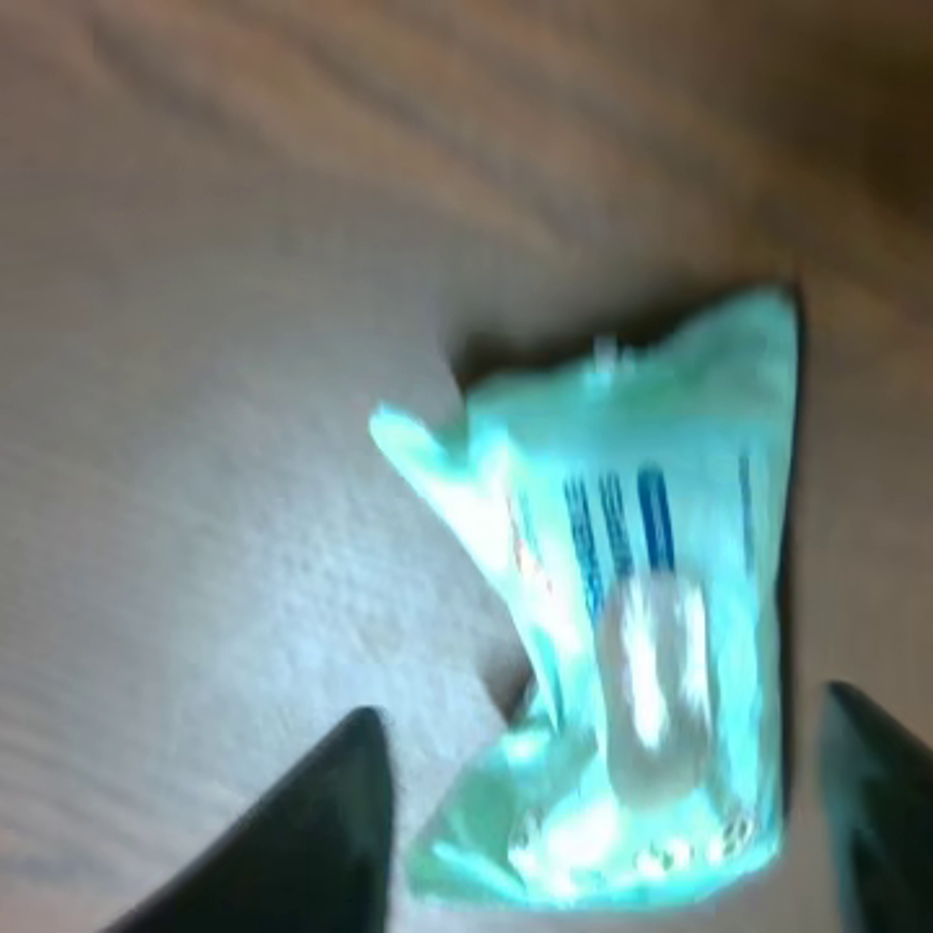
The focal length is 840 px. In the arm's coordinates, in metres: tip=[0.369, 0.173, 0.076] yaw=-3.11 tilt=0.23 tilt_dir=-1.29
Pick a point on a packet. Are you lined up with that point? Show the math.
Packet: pixel (618, 597)
Where the gripper would land: (600, 614)
Offset right in the picture ≈ 0.002 m
Offset up in the picture ≈ 0.004 m
Picture right, in the arm's axes = (cos(yaw), sin(yaw)) = (cos(-3.11), sin(-3.11)) = (-1.000, -0.032)
Picture up, in the arm's axes = (-sin(yaw), cos(yaw)) = (0.032, -1.000)
Move = offset right * picture right + offset up * picture up = 0.002 * (-1.000, -0.032) + 0.004 * (0.032, -1.000) = (-0.002, -0.004) m
New position = tip + move = (0.369, 0.173) + (-0.002, -0.004) = (0.367, 0.169) m
Distance to move = sqrt((-0.002)^2 + (-0.004)^2) = 0.004 m
Lined up (within 0.02 m)? 0.004 < 0.02, so yes
